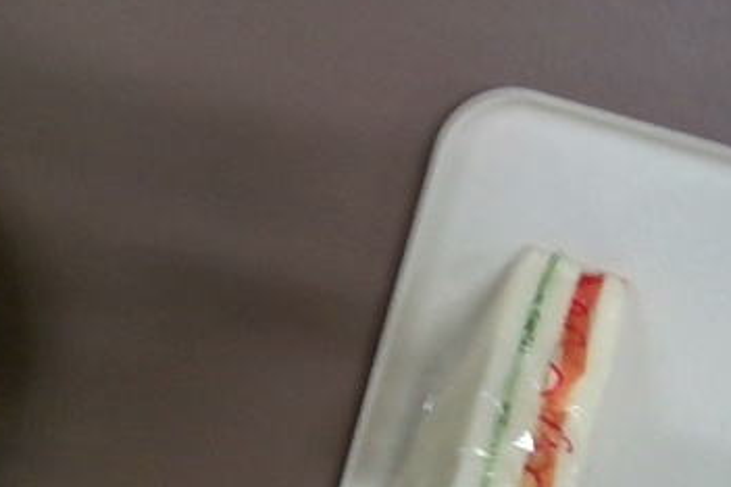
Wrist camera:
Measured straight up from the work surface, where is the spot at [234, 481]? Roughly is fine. 0 centimeters
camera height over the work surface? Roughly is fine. 36 centimeters
